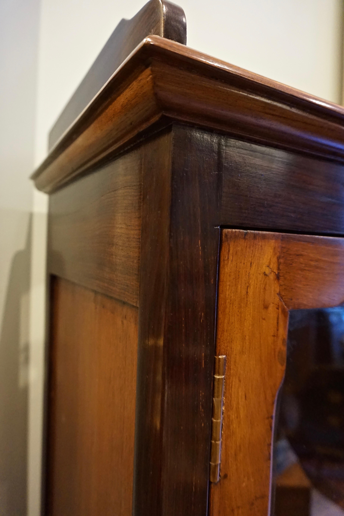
Question: At what distance from the camera does the hinge barrel appear? [m]
Answer: 0.200 m

Question: Figure out the length of the hinge barrel. [m]
Answer: 0.063 m

